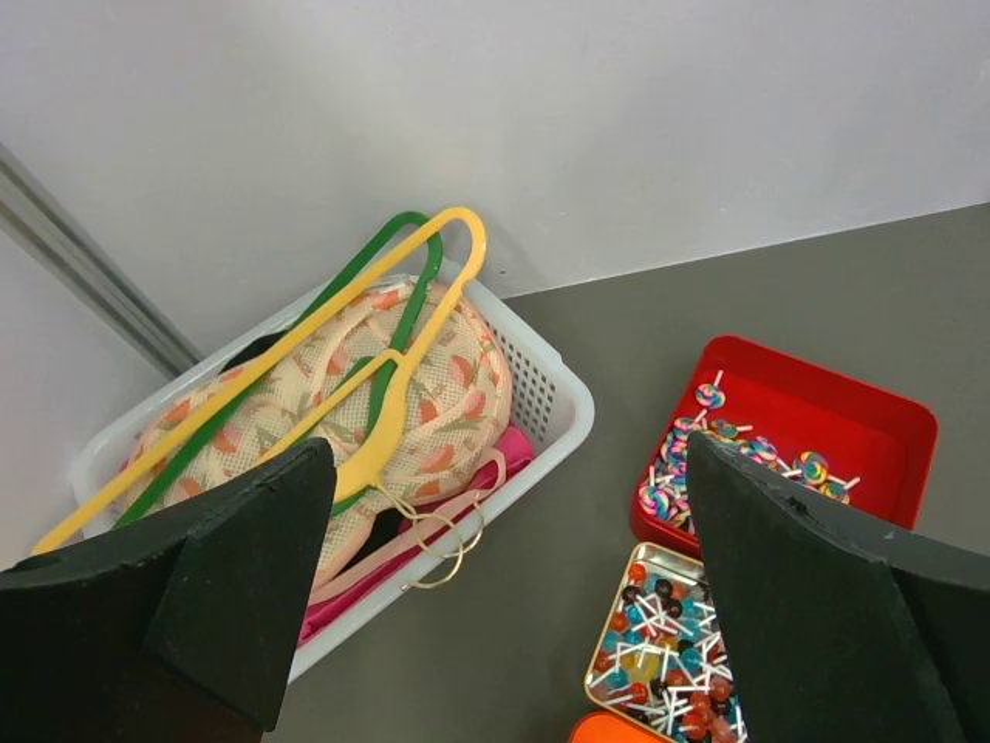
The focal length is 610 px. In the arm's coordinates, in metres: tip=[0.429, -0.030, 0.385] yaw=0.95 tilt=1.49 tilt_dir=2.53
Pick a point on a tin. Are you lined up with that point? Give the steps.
Tin: pixel (669, 640)
Where the gripper would land if lowered straight down: (565, 683)
Error right in the image ≈ 0.077 m
Error up in the image ≈ 0.025 m
Image right, in the arm's axes = (cos(yaw), sin(yaw)) = (cos(0.95), sin(0.95)) = (0.582, 0.813)
Image up, in the arm's axes = (-sin(yaw), cos(yaw)) = (-0.813, 0.582)
Move = error right * image right + error up * image up = 0.077 * (0.582, 0.813) + 0.025 * (-0.813, 0.582) = (0.024, 0.077) m
Goal = tip + move = (0.429, -0.030) + (0.024, 0.077) = (0.453, 0.047) m
Distance to move = sqrt(0.024^2 + 0.077^2) = 0.081 m
Lined up (within 0.02 m)? 0.081 >= 0.02, so no
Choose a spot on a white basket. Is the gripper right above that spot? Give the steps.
White basket: pixel (557, 395)
Where the gripper would land if lowered straight down: (565, 683)
Error right in the image ≈ 0.007 m
Error up in the image ≈ 0.187 m
Image right, in the arm's axes = (cos(yaw), sin(yaw)) = (cos(0.95), sin(0.95)) = (0.582, 0.813)
Image up, in the arm's axes = (-sin(yaw), cos(yaw)) = (-0.813, 0.582)
Move = error right * image right + error up * image up = 0.007 * (0.582, 0.813) + 0.187 * (-0.813, 0.582) = (-0.148, 0.115) m
Goal = tip + move = (0.429, -0.030) + (-0.148, 0.115) = (0.281, 0.085) m
Distance to move = sqrt((-0.148)^2 + 0.115^2) = 0.187 m
Lined up (within 0.02 m)? 0.187 >= 0.02, so no
